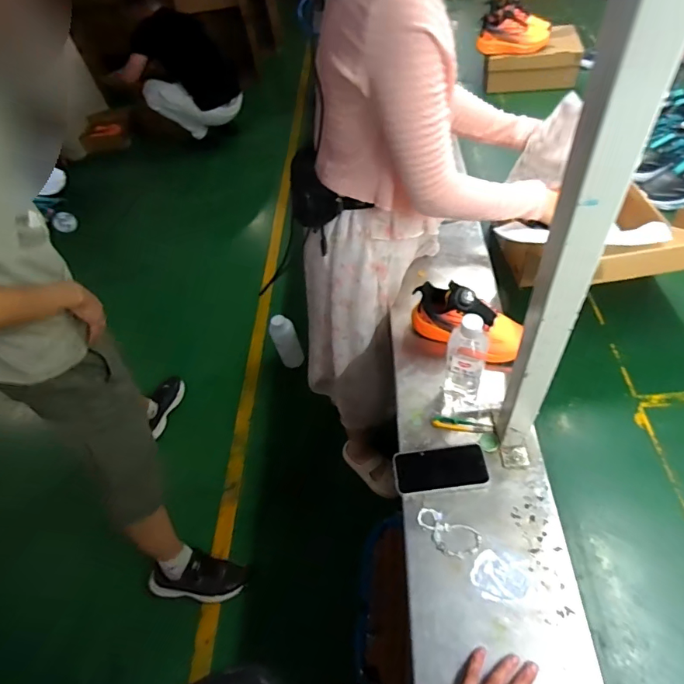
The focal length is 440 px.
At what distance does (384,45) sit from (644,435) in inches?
29.05

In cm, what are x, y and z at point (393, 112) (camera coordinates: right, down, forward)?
(7.7, -34.0, 65.1)

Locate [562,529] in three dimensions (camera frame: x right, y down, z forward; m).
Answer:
(0.336, 0.285, 0.662)

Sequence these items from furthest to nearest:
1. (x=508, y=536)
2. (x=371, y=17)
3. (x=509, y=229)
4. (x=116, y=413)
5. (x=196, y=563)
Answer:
(x=196, y=563), (x=116, y=413), (x=509, y=229), (x=508, y=536), (x=371, y=17)

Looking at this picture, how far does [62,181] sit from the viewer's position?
109.4 centimetres

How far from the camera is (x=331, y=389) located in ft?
4.14

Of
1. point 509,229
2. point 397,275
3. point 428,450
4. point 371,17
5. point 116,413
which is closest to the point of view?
point 371,17

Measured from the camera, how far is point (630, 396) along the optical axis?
0.78 meters

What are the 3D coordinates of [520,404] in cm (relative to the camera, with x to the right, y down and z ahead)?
(25.7, 9.0, 62.6)

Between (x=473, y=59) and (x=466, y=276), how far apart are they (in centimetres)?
105.6

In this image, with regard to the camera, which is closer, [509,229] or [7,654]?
[509,229]

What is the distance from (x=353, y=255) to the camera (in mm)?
904

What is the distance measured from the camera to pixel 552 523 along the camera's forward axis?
0.66m

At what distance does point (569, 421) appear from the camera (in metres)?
0.77

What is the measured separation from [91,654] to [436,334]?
1.35m

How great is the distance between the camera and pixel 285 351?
1658mm

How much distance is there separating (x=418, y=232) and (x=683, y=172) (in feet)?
2.24

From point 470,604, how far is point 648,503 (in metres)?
0.33

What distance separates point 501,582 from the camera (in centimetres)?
62.2

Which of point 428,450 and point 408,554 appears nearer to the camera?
point 408,554

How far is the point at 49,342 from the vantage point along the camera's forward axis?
2.839 feet

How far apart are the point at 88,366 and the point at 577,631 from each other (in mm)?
989

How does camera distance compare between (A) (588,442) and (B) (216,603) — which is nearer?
(A) (588,442)
